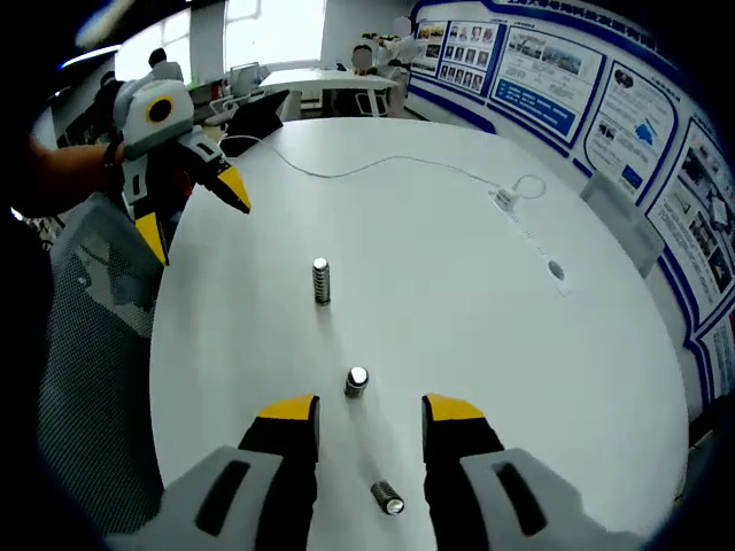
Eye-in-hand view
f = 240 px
For the log: distance between point column 369, row 217 and point column 330, row 302? Answer in cm. Digits only.
14.9
dist point column 412, row 91 to point column 256, row 304? Answer in cm. Digits only.
443.7
What's the depth to point column 501, row 110? Answer in cm. Digits only.
178.1
From the camera, how far is point column 304, row 288? Answer in cm. Digits only.
25.5
Determine the distance from point column 304, row 288 to point column 501, row 110. Answer in cm. Digits only.
277.1
Measured from the camera, is point column 412, row 91 farther than point column 330, row 302? True or false?
true
depth of point column 369, row 217
Answer in cm. Digits only.
33.7
i need the depth for point column 256, row 304
Answer in cm. Digits only.
23.6
